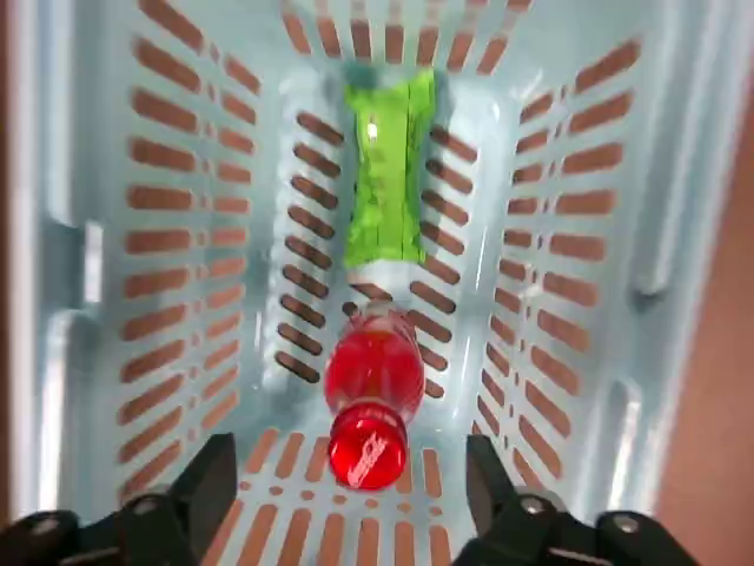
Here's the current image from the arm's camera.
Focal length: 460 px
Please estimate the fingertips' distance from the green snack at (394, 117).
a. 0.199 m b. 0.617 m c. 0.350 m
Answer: a
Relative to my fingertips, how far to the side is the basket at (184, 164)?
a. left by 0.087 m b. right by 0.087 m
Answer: a
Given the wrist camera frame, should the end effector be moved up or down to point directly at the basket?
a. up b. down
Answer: a
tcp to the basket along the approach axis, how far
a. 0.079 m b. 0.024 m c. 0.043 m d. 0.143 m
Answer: a
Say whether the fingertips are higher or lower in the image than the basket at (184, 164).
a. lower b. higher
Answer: a
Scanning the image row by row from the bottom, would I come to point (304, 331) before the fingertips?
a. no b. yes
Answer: a
